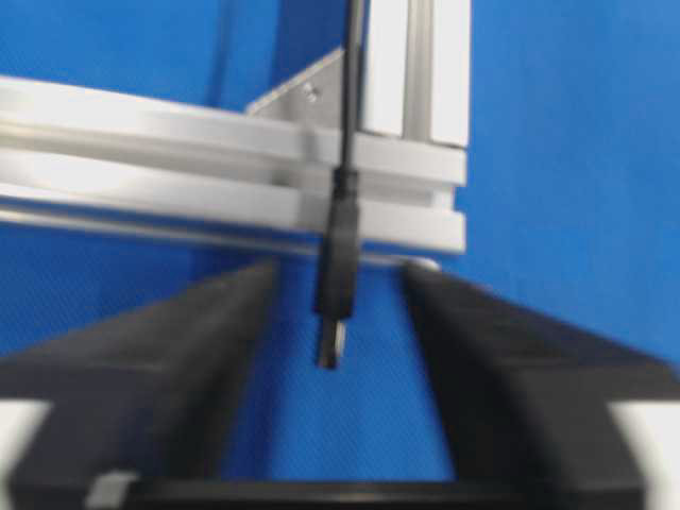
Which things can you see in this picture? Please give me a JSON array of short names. ["hanging black cable with a connector end", "silver slotted rails", "corner bracket", "blue surface", "blurry dark gripper fingers"]
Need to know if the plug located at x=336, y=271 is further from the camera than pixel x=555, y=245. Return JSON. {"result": false}
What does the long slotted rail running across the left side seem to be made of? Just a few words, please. Silvery metal, probably aluminium
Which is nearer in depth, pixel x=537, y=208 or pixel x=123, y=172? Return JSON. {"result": "pixel x=123, y=172"}
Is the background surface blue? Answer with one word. Yes
